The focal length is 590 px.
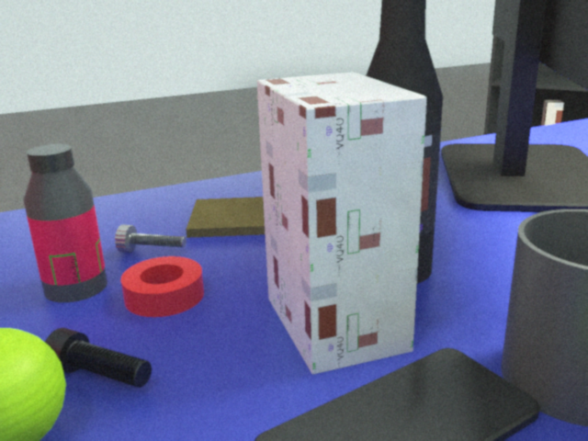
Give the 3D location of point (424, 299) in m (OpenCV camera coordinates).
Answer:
(0.095, 0.058, 0.429)

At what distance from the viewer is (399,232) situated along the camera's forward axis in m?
0.335

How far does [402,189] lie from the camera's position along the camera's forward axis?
326 millimetres

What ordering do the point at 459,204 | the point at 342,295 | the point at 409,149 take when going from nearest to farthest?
the point at 409,149, the point at 342,295, the point at 459,204

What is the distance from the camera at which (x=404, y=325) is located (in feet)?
1.185

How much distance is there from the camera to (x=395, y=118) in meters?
0.309

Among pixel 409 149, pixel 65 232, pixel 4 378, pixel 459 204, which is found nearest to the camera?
pixel 4 378

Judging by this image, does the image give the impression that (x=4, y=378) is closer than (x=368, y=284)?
Yes

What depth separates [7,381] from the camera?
0.899 feet

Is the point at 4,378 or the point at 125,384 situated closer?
the point at 4,378

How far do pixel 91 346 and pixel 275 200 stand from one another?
0.142 m

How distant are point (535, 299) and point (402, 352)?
0.095 m

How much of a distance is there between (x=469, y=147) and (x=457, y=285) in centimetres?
35.5

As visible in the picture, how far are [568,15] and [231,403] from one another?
430 mm

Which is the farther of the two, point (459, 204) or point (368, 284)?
point (459, 204)

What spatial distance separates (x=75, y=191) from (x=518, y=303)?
0.302 m

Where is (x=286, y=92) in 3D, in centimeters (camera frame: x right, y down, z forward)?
(-0.4, -7.2, 33.3)

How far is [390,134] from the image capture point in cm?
31.1

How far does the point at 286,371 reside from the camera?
0.357 meters

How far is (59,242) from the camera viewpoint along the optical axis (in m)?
0.423

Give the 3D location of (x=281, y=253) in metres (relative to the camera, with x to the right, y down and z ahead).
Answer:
(-0.008, 0.021, 0.380)

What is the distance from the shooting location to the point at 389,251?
13.29 inches

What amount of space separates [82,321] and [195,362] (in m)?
0.102
